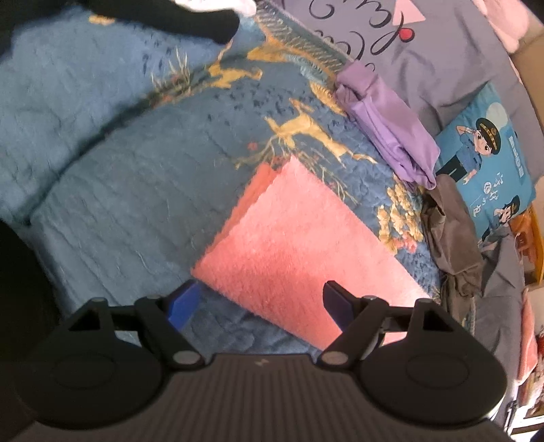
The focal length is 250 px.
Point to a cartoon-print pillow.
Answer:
(486, 159)

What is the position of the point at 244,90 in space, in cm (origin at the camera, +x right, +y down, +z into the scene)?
(-2.1, -17.1, 29.8)

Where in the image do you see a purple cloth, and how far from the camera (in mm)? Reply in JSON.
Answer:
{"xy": [388, 129], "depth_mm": 355}

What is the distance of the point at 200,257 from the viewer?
195 mm

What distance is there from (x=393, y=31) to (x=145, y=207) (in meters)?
0.671

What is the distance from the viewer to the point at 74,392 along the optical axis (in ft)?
0.120

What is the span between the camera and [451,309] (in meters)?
0.344

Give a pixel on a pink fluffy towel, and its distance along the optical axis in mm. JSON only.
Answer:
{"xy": [292, 245], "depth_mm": 224}

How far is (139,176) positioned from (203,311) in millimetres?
126

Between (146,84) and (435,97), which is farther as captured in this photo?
(435,97)

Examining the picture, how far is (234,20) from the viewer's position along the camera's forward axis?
30.5 centimetres

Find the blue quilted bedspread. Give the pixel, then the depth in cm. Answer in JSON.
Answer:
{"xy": [112, 177], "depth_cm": 19.3}

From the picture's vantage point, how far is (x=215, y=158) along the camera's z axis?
235 millimetres

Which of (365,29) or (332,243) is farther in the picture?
(365,29)

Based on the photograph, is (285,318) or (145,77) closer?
(285,318)

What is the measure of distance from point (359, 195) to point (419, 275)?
0.568 feet

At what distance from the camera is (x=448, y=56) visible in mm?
404

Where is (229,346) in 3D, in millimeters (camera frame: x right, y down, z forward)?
(-25, 97, 183)

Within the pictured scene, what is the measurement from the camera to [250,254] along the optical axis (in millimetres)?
203

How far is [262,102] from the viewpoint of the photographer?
298 millimetres

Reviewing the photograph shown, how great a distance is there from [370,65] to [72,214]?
677 millimetres
